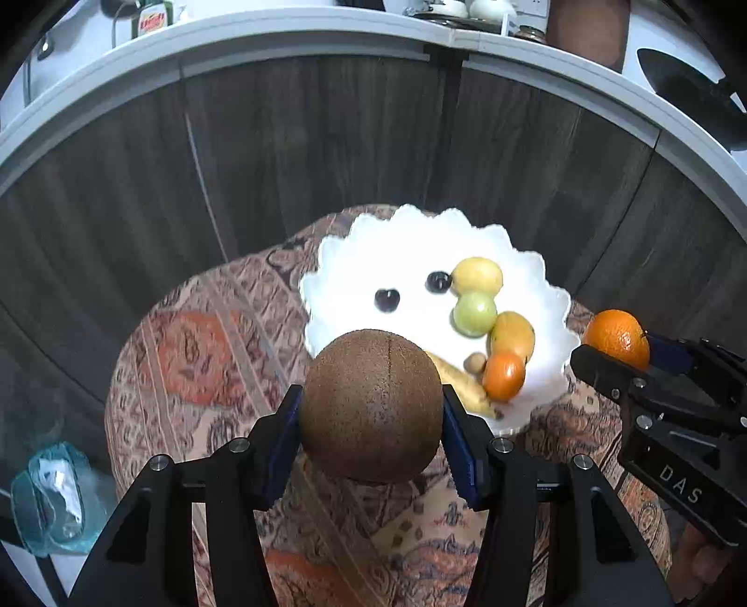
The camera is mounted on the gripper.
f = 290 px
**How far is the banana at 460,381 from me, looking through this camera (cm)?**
roughly 24cm

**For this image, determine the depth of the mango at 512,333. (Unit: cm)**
roughly 27cm

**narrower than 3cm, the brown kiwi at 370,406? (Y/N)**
N

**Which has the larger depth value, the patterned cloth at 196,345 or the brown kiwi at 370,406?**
the patterned cloth

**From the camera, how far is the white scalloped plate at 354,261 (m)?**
roughly 0.32m

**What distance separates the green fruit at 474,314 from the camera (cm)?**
roughly 28cm

